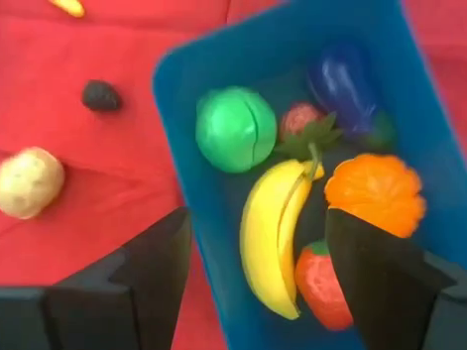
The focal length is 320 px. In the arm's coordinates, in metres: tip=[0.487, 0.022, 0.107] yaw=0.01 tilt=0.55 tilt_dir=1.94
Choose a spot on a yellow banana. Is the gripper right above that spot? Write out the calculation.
Yellow banana: pixel (281, 189)
Where the gripper would land: (273, 229)
Error right in the image ≈ 0.005 m
Error up in the image ≈ 0.023 m
Image right, in the arm's axes = (cos(yaw), sin(yaw)) = (cos(0.01), sin(0.01)) = (1.000, 0.010)
Image up, in the arm's axes = (-sin(yaw), cos(yaw)) = (-0.010, 1.000)
Move = error right × image right + error up × image up = 0.005 × (1.000, 0.010) + 0.023 × (-0.010, 1.000) = (0.005, 0.023) m
Goal = tip + move = (0.487, 0.022) + (0.005, 0.023) = (0.492, 0.045) m
Distance to move = √(0.005² + 0.023²) = 0.024 m
Lined up (within 0.02 m)? 0.024 ≥ 0.02, so no
